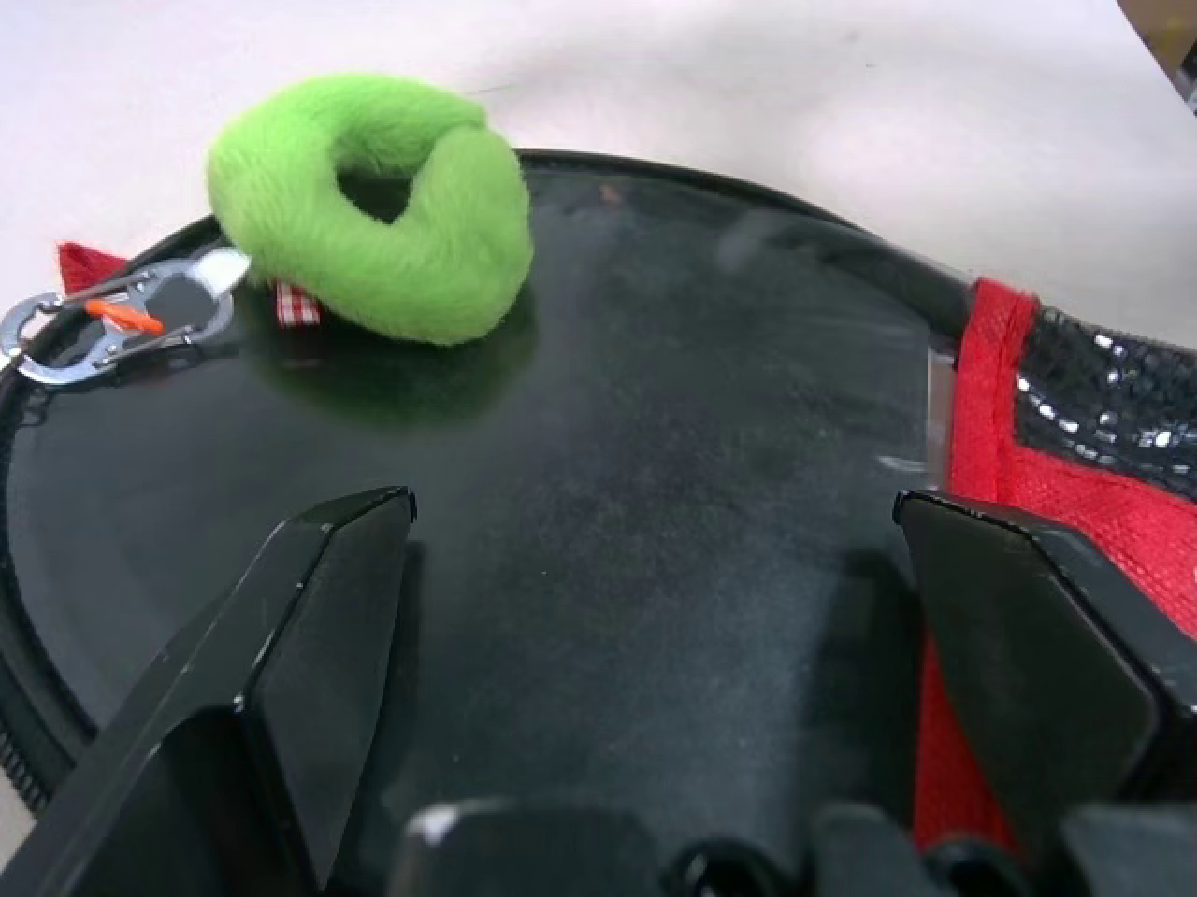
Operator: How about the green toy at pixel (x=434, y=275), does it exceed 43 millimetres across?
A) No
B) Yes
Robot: B)
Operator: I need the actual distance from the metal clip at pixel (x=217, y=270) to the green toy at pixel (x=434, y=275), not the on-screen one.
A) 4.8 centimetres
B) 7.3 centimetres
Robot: A)
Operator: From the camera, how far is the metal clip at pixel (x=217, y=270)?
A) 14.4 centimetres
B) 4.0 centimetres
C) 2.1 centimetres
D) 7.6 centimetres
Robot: A)
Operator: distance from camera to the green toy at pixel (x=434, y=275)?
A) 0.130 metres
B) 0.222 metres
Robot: A)
